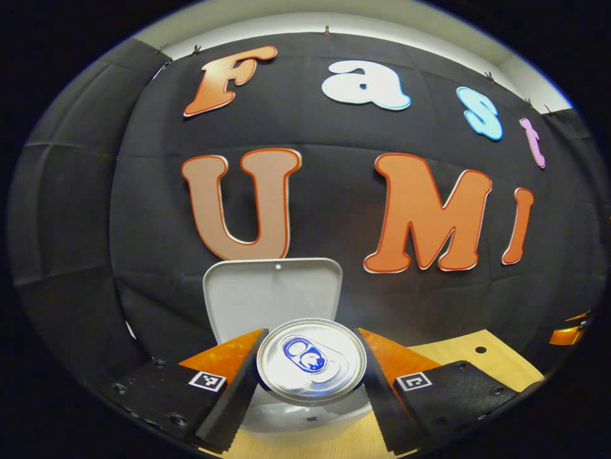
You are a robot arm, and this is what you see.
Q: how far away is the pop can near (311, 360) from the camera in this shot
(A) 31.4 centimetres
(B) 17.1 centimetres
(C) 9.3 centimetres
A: (C)
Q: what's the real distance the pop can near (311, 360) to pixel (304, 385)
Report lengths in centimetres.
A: 1.8 centimetres
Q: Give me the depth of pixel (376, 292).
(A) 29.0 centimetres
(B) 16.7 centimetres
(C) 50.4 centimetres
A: (C)
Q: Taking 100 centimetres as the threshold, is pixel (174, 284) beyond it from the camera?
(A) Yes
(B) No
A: (B)
